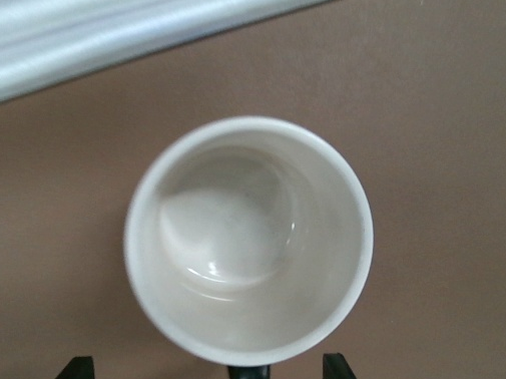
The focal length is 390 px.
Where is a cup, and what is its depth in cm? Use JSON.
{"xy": [248, 236], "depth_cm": 21.3}
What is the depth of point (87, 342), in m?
0.23
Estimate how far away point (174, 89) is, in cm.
22.1
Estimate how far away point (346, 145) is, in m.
0.23
